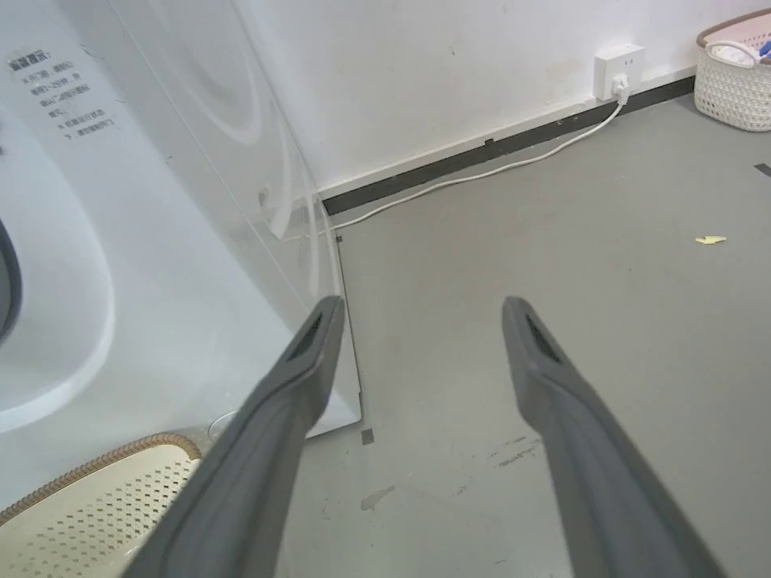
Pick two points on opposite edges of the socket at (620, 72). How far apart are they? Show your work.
Actual span ≈ 10.5 cm
Edge pixels: (594, 72), (642, 72)
Span in pixels = 642 - 594 = 48 px
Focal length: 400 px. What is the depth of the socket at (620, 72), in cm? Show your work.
Depth = focal length · actual span / span in pixels = 400 · 10.5 / 48 = 87.5 cm
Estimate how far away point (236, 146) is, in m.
0.423
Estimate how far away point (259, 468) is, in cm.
7.1
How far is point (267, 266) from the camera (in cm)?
38.8
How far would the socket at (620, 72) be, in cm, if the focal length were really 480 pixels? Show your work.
Depth = focal length · actual span / span in pixels = 480 · 10.5 / 48 = 105.0 cm
